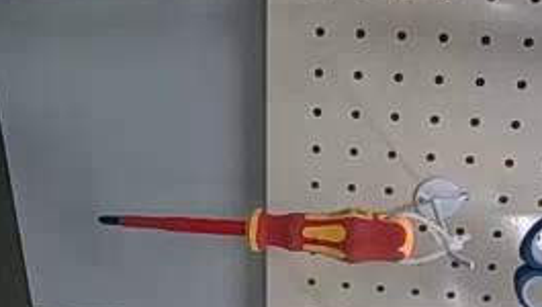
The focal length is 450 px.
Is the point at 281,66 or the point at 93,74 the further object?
the point at 93,74

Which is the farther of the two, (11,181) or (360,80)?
(11,181)

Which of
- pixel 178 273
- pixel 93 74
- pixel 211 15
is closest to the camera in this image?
pixel 211 15

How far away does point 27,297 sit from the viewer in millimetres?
491

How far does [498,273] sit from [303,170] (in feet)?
0.571

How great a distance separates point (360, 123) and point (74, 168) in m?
0.266

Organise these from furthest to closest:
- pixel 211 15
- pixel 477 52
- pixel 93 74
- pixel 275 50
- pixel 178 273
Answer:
pixel 178 273 > pixel 93 74 > pixel 211 15 > pixel 275 50 > pixel 477 52

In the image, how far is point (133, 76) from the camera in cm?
39.1

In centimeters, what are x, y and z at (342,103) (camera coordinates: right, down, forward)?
(5.4, -3.7, 32.6)

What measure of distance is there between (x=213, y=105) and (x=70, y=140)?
0.456 feet

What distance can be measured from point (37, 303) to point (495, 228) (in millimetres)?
452

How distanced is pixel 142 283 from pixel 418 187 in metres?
0.283

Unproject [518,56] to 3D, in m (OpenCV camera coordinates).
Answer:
(0.171, -0.068, 0.287)

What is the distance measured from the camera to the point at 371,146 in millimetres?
329

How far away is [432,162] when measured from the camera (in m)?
0.321

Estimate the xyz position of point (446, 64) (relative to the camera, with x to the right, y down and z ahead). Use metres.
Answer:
(0.124, -0.063, 0.300)

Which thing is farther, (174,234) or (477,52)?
(174,234)

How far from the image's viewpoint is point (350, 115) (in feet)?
1.074

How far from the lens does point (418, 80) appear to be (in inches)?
12.14

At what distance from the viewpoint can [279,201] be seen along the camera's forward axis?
0.359 meters

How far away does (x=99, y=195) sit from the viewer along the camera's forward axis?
43.1 cm

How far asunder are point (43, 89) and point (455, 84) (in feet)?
1.129

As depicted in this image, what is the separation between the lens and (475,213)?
0.322 m
